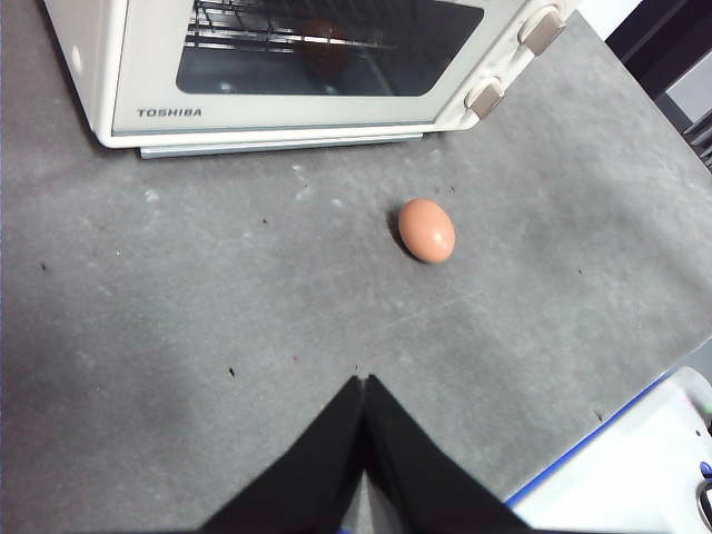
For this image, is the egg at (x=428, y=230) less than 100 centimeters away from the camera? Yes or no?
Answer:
yes
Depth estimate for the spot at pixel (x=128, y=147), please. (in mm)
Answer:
It's about 338 millimeters away.
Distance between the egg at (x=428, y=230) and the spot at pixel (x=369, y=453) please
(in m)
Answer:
0.333 meters or so.
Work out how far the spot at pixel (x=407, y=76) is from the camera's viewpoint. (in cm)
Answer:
Approximately 41.5 centimeters.
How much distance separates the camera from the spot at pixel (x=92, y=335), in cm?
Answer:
About 29.2 centimeters.
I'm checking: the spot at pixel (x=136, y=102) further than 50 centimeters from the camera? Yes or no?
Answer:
no
